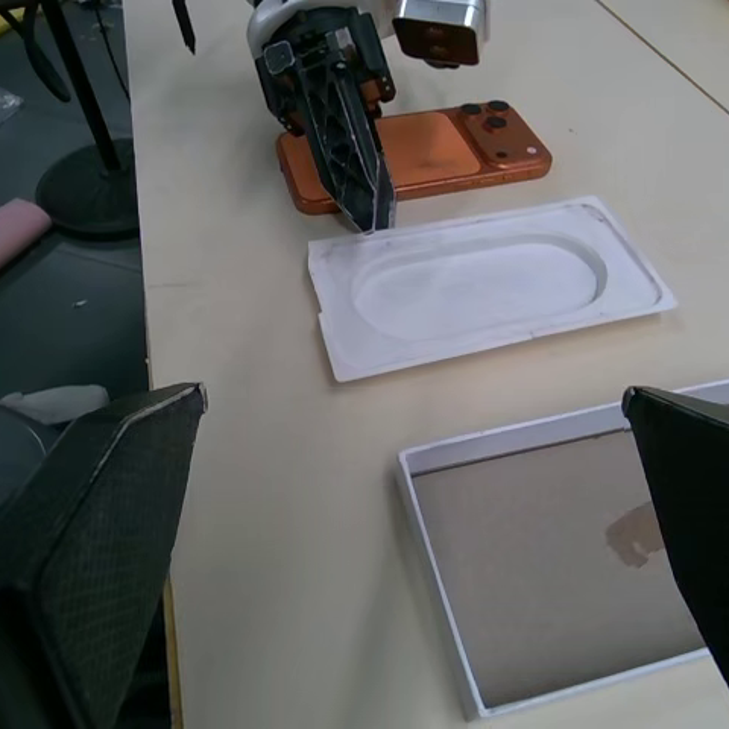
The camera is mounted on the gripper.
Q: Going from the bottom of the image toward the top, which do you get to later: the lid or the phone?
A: The phone
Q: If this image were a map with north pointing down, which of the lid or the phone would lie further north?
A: The lid
